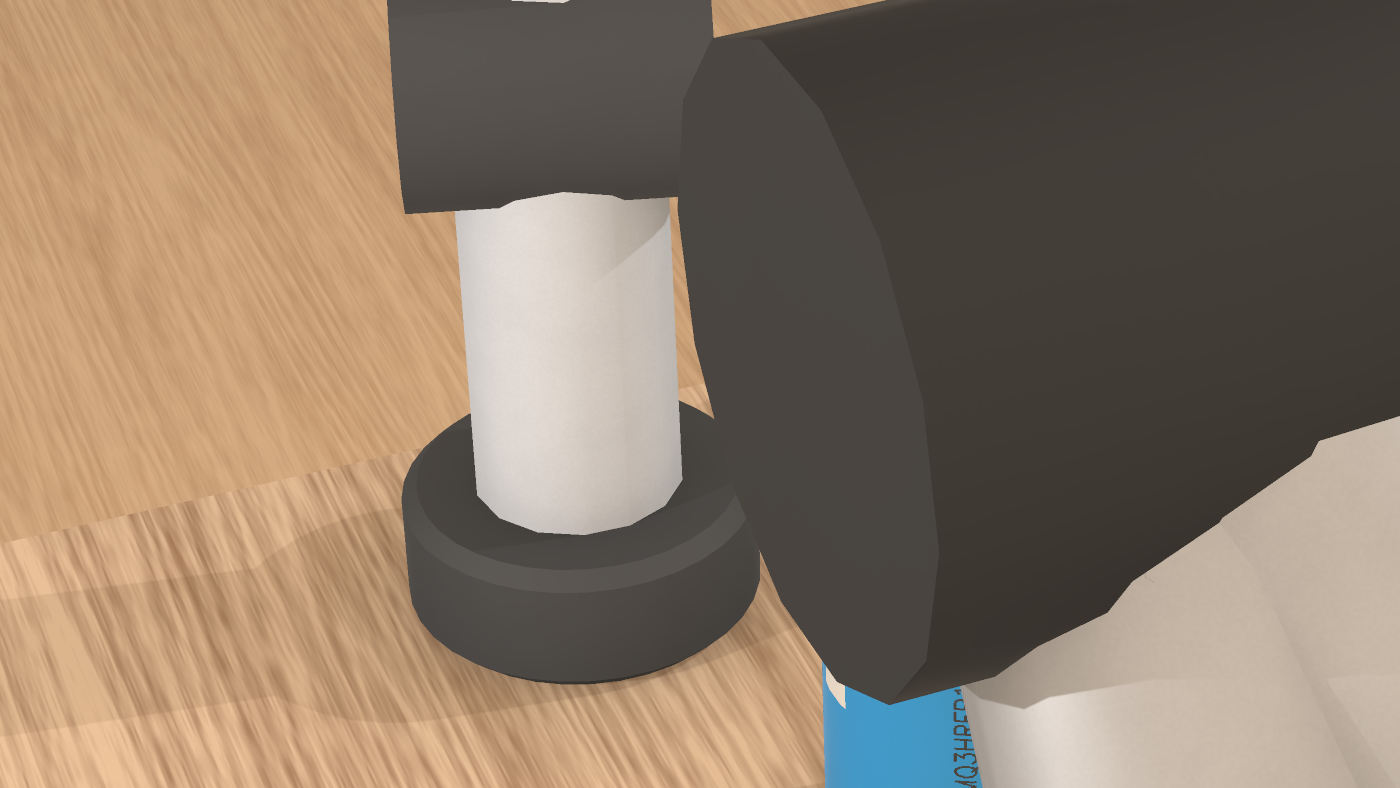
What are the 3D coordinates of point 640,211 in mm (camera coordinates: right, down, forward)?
(-14, -43, 1014)

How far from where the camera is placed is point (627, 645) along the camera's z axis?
41.43 inches

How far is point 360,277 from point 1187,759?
74.43 inches

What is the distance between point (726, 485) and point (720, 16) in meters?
1.697

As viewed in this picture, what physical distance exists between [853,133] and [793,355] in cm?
5.1

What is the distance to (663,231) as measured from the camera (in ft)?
3.371

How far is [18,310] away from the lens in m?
2.484

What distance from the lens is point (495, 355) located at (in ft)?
3.391

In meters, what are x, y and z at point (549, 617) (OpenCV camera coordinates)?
(-0.037, 0.054, 1.046)

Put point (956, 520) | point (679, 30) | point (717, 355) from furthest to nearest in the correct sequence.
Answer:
point (679, 30), point (717, 355), point (956, 520)

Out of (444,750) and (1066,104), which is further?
(444,750)

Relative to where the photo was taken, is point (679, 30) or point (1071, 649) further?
point (679, 30)

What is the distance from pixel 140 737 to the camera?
1.051 metres

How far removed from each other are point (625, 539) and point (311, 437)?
4.350ft

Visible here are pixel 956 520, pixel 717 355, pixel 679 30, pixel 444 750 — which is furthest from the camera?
pixel 444 750

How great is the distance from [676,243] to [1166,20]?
1.889 meters

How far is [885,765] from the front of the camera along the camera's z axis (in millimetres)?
956

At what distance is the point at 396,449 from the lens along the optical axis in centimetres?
235.1

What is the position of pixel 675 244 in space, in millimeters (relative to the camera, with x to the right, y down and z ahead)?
(-14, -87, 2518)

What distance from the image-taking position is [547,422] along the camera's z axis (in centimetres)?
103.7

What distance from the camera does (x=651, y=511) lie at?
1.061 m

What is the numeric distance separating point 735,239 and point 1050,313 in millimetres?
74
